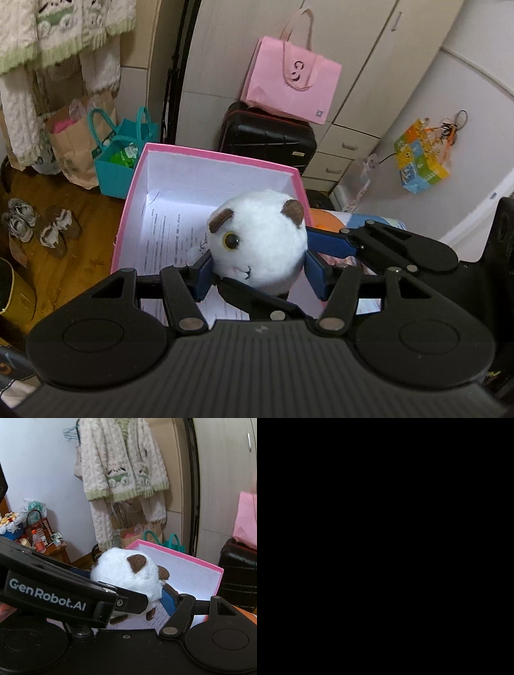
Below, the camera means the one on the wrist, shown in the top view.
Comparing how far the open pink box at column 212, row 154 and the white plush toy at column 257, row 238 are from the camera, the farther is the open pink box.
To grasp the white plush toy at column 257, row 238, the gripper must open about 5.8 cm.
From the white plush toy at column 257, row 238 to the open pink box at column 212, row 154 it is 19.8 cm.
